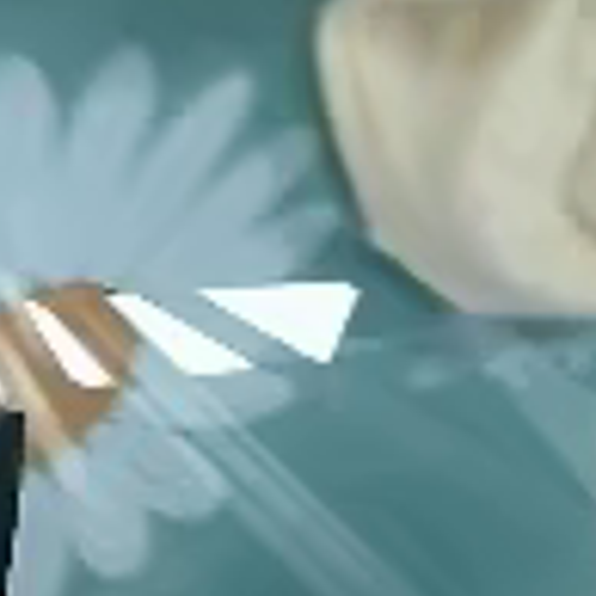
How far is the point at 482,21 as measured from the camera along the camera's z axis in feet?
0.861

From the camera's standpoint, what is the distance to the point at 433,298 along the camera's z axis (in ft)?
0.988

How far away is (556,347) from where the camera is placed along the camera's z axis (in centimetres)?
33.8

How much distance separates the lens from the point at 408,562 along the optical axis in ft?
1.129

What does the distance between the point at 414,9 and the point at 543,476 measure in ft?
0.489

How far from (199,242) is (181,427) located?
3.9 cm

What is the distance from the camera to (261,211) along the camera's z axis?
0.260 metres

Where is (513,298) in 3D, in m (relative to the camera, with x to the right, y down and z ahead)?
(0.046, 0.000, 0.313)

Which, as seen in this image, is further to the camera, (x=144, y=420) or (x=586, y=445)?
(x=586, y=445)

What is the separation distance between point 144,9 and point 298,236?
59mm

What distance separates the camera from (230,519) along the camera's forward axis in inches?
11.65

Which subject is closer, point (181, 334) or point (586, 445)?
point (181, 334)

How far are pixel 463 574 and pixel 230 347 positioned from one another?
0.120 meters

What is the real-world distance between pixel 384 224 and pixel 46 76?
82 millimetres

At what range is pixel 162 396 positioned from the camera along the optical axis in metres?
0.267

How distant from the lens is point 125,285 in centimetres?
24.8

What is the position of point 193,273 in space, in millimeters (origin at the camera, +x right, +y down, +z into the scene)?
(-18, -4, 257)

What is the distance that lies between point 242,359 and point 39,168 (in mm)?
64

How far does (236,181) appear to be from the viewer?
0.253 metres

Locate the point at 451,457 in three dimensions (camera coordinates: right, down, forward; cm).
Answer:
(3.5, 3.6, 33.4)
